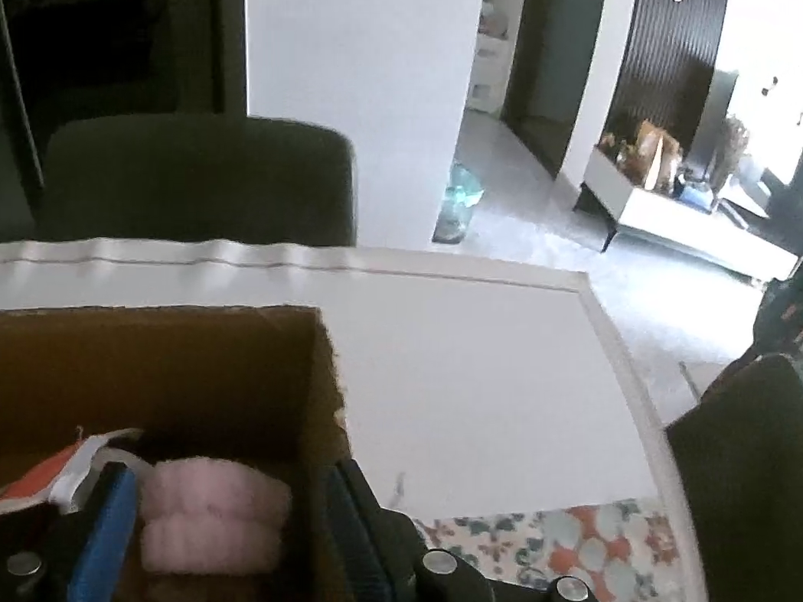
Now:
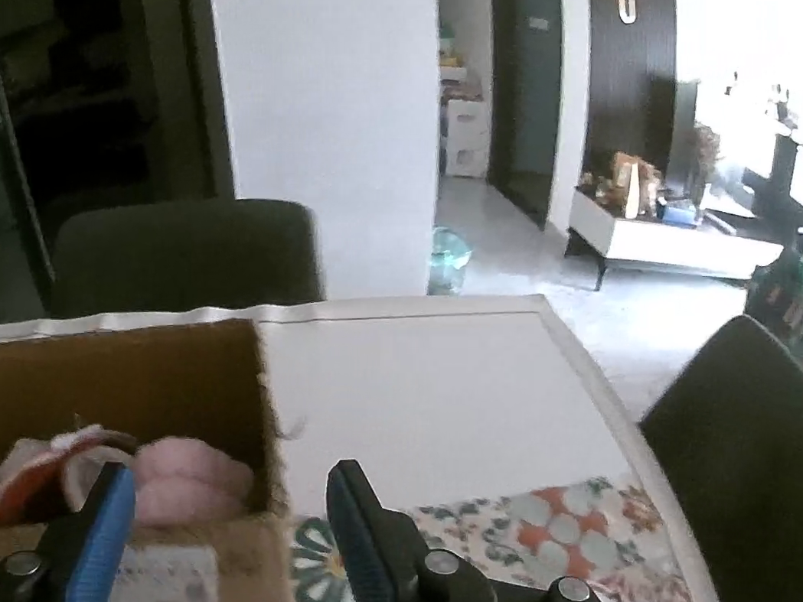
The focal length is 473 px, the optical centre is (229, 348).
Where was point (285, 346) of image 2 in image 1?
[309, 295]
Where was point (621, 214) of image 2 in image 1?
[639, 183]
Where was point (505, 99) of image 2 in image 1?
[531, 42]
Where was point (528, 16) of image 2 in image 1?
out of view
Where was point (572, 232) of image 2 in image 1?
[585, 188]
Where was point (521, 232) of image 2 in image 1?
[531, 176]
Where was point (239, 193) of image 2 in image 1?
[250, 103]
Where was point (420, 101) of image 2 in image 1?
[457, 33]
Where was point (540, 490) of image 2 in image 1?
[574, 508]
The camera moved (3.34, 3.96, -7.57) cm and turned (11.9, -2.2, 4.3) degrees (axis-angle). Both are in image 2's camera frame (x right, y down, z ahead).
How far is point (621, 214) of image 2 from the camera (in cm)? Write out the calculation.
In image 1: (639, 183)
Lens distortion: too large to triangulate
Estimated depth ≈ 152.6 cm
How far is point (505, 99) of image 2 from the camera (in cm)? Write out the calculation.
In image 1: (531, 42)
Lens distortion: too large to triangulate
Estimated depth ≈ 255.9 cm
